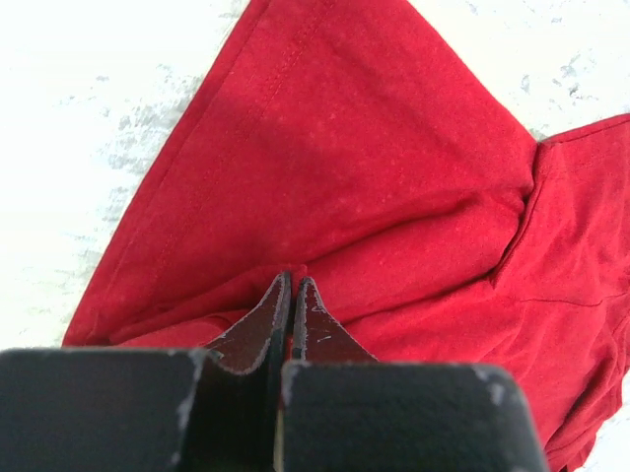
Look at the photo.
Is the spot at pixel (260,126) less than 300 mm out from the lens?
yes
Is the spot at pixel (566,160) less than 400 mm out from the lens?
yes
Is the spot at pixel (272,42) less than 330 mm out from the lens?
yes
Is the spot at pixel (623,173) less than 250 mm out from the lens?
no
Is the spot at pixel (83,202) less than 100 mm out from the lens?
no
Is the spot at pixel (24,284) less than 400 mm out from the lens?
yes
